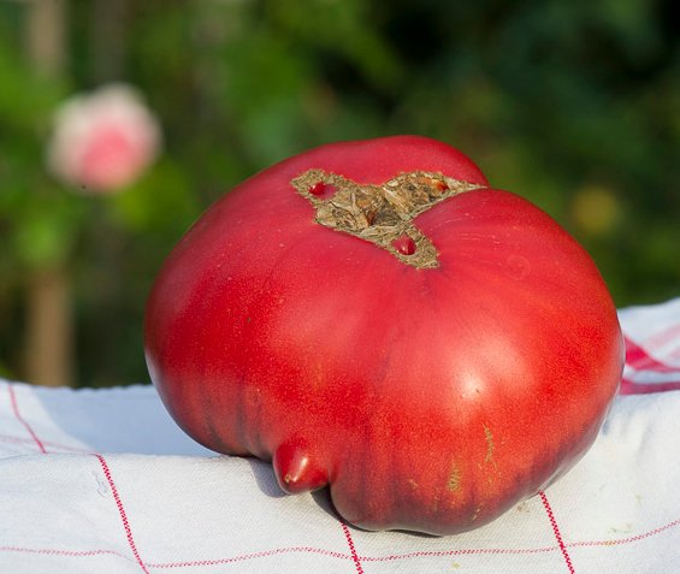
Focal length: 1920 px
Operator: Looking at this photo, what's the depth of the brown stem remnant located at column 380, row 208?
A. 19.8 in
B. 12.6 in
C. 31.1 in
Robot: A. 19.8 in
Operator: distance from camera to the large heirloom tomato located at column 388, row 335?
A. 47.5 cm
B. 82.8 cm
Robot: A. 47.5 cm
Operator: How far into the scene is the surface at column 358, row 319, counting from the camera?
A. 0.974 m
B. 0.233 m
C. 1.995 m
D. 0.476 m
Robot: D. 0.476 m
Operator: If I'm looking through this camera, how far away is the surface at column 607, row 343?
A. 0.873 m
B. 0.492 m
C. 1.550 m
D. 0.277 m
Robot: B. 0.492 m
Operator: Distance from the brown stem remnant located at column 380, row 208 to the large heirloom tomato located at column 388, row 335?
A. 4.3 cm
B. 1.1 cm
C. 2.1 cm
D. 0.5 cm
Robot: A. 4.3 cm
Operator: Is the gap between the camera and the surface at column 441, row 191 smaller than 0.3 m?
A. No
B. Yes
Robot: A. No
